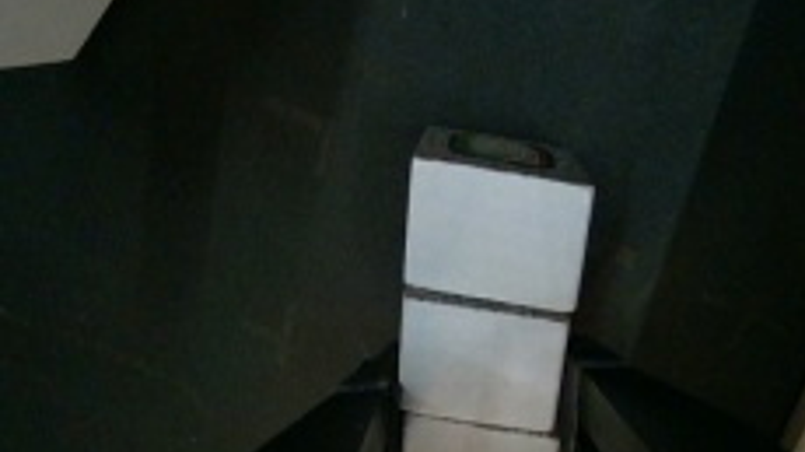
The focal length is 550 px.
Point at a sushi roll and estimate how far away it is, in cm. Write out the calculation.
Location: (488, 324)
Edge pixels: (400, 367), (559, 390)
Size in pixels = sqrt((559 - 400)^2 + (390 - 367)^2) = 161 px
Physical size: about 3.6 cm
Distance from the camera = focal length * physical size / size in pixels = 550 * 3.6 / 161 = 12.3 cm
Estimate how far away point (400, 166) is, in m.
0.154
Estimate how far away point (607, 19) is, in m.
0.140
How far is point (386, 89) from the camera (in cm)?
14.9
